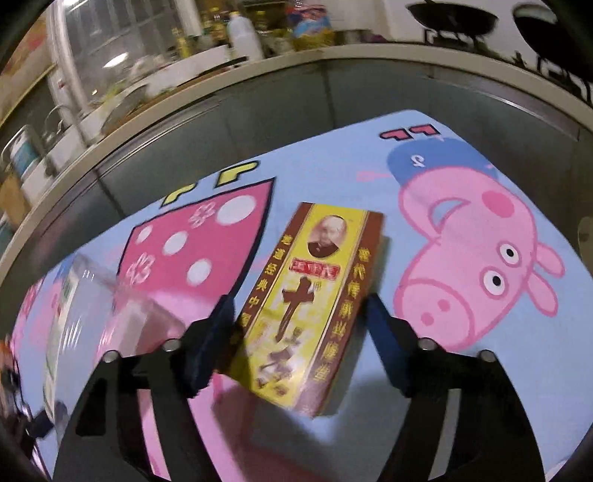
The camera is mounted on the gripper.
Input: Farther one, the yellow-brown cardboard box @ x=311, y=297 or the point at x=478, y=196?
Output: That would be the point at x=478, y=196.
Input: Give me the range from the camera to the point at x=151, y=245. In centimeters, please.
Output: 21.4 cm from the camera.
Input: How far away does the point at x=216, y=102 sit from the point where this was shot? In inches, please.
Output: Around 20.2 in.
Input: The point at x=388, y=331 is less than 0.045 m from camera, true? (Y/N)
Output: N
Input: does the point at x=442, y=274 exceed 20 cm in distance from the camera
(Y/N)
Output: N
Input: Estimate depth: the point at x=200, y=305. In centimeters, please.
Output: Maybe 15.1 cm.
